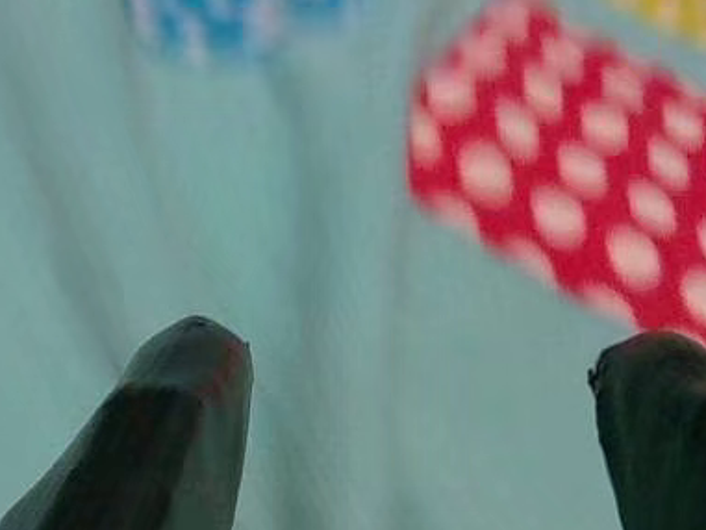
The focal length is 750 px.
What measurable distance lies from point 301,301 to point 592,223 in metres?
0.12

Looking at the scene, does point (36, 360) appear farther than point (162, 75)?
No

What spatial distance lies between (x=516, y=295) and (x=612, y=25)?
180mm

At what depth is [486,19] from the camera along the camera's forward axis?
0.32 m

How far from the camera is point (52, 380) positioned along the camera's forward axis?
0.17 meters

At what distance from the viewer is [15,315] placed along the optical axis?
0.574 ft

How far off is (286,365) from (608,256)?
12.9cm

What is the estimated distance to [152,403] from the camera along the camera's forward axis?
7.5 centimetres

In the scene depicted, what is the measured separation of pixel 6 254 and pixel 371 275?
0.09 m

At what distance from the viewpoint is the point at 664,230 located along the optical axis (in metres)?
0.27

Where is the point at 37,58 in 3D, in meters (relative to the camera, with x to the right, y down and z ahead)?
(-0.092, -0.060, 0.226)

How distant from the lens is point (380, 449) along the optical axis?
0.544 ft

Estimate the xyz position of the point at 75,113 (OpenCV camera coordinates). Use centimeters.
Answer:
(-7.8, -4.2, 21.5)

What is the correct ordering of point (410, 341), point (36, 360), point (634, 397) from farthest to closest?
point (410, 341), point (36, 360), point (634, 397)

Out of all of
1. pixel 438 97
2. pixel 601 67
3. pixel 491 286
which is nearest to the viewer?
pixel 491 286

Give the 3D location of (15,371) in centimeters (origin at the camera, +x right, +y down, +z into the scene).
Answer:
(-7.5, 2.4, 16.7)

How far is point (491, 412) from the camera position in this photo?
0.19 m

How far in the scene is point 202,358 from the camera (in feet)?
0.29

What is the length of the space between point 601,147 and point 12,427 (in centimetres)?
22.4

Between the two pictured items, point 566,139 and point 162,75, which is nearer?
point 162,75

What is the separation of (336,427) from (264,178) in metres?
0.08

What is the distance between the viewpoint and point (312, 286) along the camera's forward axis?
0.637 feet

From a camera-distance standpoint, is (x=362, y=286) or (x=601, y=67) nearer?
(x=362, y=286)
